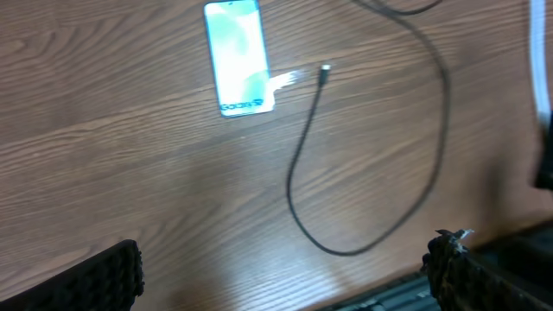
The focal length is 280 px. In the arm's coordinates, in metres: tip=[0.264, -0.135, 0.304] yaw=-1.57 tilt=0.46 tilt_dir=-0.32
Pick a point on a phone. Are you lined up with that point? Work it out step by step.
Phone: pixel (233, 16)
Where the gripper would land: (241, 174)
Gap right in the picture ≈ -0.014 m
Gap up in the picture ≈ 0.218 m
Picture right, in the arm's axes = (cos(yaw), sin(yaw)) = (cos(-1.57), sin(-1.57)) = (0.001, -1.000)
Picture up, in the arm's axes = (-sin(yaw), cos(yaw)) = (1.000, 0.001)
Move = gap right * picture right + gap up * picture up = -0.014 * (0.001, -1.000) + 0.218 * (1.000, 0.001) = (0.218, 0.014) m
New position = tip + move = (0.264, -0.135) + (0.218, 0.014) = (0.482, -0.121) m
Length of the move = sqrt(0.218^2 + 0.014^2) = 0.218 m
Lined up (within 0.02 m)? 0.218 >= 0.02, so no
